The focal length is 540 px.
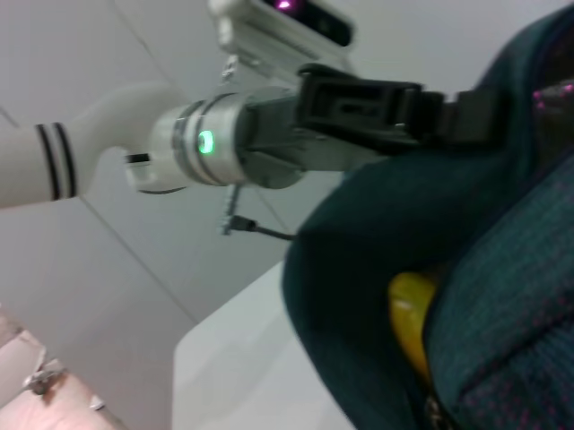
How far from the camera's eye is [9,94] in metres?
1.221

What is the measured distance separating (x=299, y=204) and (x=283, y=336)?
2.666 ft

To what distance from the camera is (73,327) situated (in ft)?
4.408

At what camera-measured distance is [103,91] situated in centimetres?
124.2

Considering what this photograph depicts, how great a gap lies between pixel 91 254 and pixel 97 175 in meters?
0.194

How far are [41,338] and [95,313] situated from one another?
14.2 centimetres

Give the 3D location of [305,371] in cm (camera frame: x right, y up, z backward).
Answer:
(1.1, -13.6, -47.9)

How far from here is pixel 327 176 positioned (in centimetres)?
133.7

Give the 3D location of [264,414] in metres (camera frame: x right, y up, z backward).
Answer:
(-0.024, -0.168, -0.462)

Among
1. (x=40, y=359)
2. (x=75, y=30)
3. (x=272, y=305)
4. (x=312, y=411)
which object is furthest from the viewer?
(x=40, y=359)

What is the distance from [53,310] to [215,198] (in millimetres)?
477

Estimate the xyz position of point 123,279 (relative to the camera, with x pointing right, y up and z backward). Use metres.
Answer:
(-0.414, -0.155, -1.334)

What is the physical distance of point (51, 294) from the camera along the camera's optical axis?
131.8 cm

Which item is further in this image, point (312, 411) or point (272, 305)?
point (272, 305)

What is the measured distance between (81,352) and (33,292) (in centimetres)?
18.9

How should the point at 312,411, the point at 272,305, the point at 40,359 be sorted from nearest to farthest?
the point at 312,411 → the point at 272,305 → the point at 40,359

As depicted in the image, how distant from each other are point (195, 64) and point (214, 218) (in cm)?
36.4

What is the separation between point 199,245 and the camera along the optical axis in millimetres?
1342

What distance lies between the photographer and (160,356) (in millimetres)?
1398

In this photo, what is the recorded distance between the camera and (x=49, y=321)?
1.331m

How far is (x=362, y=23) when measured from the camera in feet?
3.342

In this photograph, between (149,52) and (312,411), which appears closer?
(312,411)

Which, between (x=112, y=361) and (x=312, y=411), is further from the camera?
(x=112, y=361)
